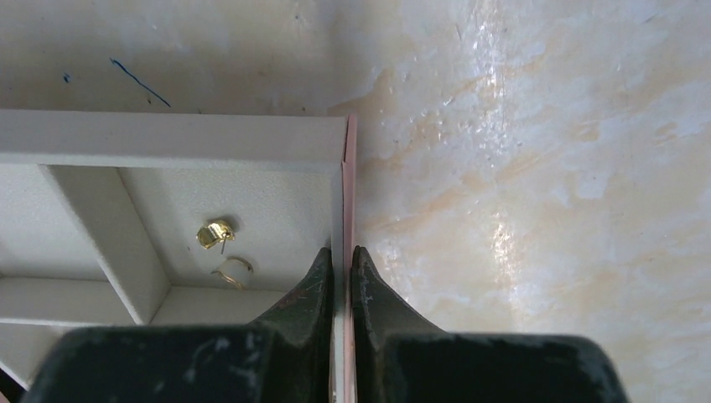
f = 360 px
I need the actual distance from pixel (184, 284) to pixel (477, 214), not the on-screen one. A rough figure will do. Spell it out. six inches
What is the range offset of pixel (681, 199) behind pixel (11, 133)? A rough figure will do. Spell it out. two inches
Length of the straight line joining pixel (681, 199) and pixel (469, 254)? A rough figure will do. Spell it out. four inches
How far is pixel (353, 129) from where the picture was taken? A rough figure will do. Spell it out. five inches
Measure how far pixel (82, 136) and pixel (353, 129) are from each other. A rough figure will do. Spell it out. three inches
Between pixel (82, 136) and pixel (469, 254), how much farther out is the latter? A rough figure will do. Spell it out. three inches
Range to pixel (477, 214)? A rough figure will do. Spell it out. six inches
